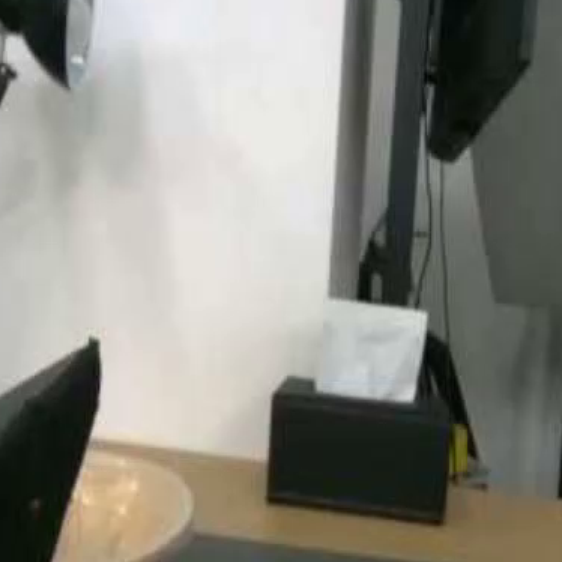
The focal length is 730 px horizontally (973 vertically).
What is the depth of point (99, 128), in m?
0.961
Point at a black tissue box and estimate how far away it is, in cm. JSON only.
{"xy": [359, 457], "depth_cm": 79.2}
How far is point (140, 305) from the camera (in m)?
0.975
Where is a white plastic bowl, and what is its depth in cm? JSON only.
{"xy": [129, 513], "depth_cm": 58.8}
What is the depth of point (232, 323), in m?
0.963
